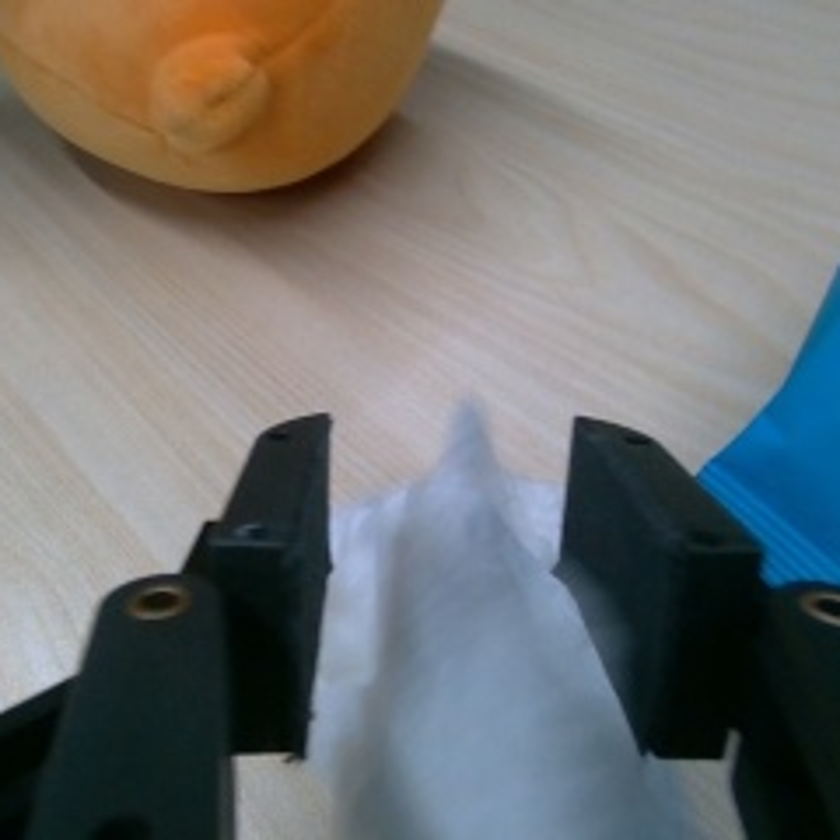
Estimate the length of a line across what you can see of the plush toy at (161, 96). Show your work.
Actual size ≈ 10.3 cm
Edge pixels: (22, 96), (400, 96)
Size in pixels = 400 - 22 = 378 px
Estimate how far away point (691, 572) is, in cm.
6.8
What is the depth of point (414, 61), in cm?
20.5
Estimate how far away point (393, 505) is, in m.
0.162
